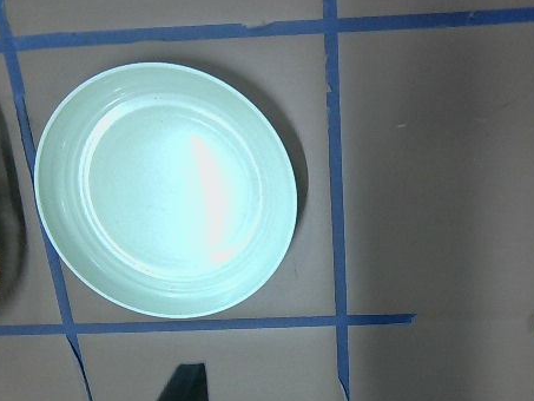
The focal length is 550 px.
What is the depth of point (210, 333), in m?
0.48
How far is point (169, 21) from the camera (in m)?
0.40
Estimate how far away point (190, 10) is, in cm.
39.4
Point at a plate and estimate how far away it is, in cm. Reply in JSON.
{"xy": [166, 190], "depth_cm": 43.3}
